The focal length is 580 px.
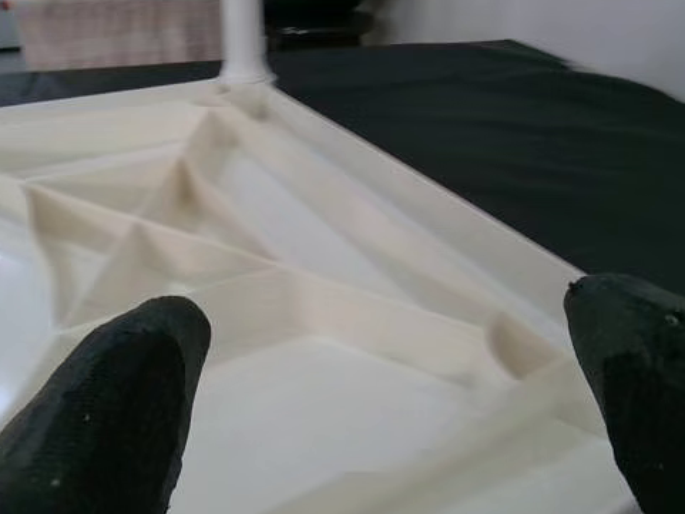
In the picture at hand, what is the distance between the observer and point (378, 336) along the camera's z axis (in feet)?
0.70

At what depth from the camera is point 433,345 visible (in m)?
0.21

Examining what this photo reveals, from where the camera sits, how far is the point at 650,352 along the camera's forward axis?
77 mm

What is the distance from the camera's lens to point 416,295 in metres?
0.25

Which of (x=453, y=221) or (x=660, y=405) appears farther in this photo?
(x=453, y=221)

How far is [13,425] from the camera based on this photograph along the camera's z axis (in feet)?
0.21

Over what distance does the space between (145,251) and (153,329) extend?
0.18 m

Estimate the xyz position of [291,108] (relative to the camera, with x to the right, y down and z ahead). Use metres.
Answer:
(-0.039, -0.112, 0.436)

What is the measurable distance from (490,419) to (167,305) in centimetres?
11.0

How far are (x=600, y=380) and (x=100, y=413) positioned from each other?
0.07m

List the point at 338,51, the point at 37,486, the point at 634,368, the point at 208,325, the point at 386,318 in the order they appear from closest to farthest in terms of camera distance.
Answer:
the point at 37,486 < the point at 634,368 < the point at 208,325 < the point at 386,318 < the point at 338,51

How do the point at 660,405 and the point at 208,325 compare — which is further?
the point at 208,325

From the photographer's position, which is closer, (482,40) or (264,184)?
(264,184)

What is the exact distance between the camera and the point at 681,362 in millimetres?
72

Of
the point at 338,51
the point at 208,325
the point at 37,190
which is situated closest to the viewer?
the point at 208,325

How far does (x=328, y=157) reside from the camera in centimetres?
36.2

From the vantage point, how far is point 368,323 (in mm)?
217

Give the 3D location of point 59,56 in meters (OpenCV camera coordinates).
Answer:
(-0.550, -0.389, 1.103)

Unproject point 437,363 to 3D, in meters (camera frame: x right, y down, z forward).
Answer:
(0.034, 0.038, 0.205)

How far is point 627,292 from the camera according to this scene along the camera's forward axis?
0.09 metres

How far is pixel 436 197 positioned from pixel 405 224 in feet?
0.12

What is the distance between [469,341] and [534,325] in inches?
1.04
